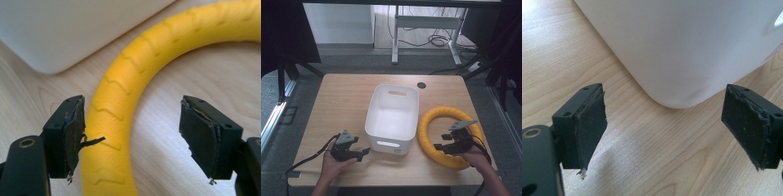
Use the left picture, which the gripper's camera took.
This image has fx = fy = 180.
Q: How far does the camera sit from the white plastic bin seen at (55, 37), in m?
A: 0.156
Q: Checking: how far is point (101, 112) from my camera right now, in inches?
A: 5.6
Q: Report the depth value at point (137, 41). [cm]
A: 16.7
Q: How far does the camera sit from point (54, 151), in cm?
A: 6.7
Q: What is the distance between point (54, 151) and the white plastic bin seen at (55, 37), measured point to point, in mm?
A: 123
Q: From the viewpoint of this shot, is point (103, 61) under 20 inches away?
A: Yes.
